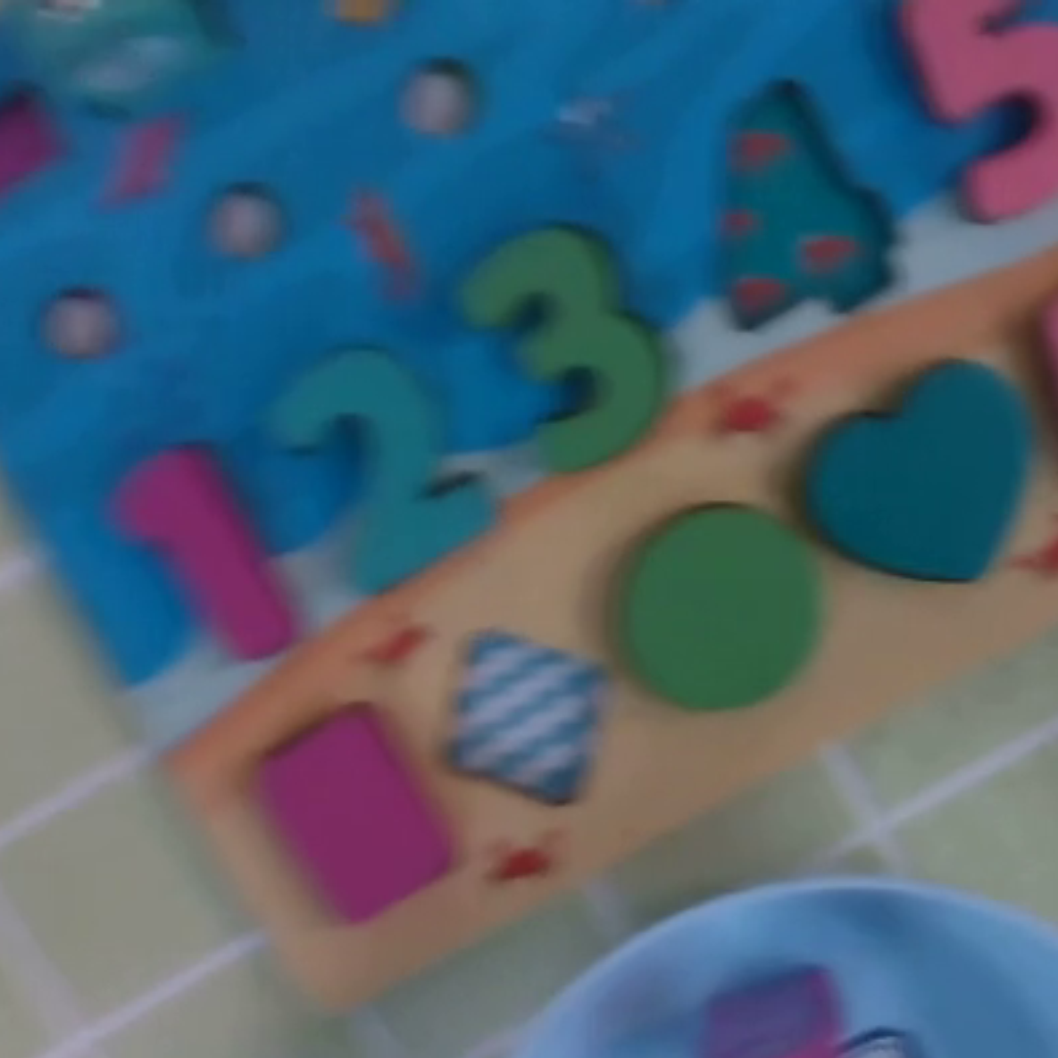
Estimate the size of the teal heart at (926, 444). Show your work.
Actual size: about 3.5 cm
Edges: (885, 571), (954, 363)
Size in pixels = sqrt((954 - 885)^2 + (571 - 363)^2) = 219 px
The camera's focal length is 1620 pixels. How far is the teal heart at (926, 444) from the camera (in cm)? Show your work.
Depth = focal length * actual size / size in pixels = 1620 * 3.5 / 219 = 25.9 cm
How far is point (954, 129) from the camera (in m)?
0.264
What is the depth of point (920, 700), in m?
0.275
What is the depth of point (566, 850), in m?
0.283
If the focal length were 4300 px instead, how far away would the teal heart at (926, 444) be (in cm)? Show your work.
Depth = focal length * actual size / size in pixels = 4300 * 3.5 / 219 = 68.7 cm
